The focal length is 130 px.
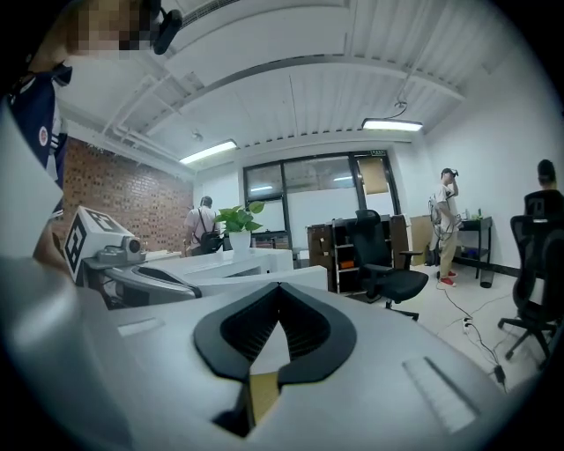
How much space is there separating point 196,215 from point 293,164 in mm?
2282

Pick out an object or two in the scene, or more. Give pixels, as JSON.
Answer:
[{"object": "microwave", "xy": [104, 238]}]

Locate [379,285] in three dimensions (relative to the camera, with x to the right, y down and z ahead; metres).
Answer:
(0.791, 0.519, 0.867)

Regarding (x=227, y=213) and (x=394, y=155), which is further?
(x=394, y=155)

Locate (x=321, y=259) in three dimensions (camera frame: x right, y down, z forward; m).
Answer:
(0.485, 0.459, 1.530)

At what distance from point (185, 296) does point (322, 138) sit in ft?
9.961

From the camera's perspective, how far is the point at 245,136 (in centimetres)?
230.4

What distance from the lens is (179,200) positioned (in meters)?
2.623

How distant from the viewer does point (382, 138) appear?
84.15 inches

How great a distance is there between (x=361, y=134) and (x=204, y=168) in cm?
362.5

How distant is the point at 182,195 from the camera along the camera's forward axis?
8.938ft

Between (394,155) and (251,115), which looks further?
(394,155)

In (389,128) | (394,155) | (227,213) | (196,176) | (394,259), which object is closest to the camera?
(227,213)

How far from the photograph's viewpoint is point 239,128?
206.0 cm

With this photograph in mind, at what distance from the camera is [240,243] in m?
0.546

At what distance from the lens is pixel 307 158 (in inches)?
112.77

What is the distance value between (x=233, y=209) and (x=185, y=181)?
10.543 feet

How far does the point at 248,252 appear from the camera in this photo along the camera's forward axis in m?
0.520
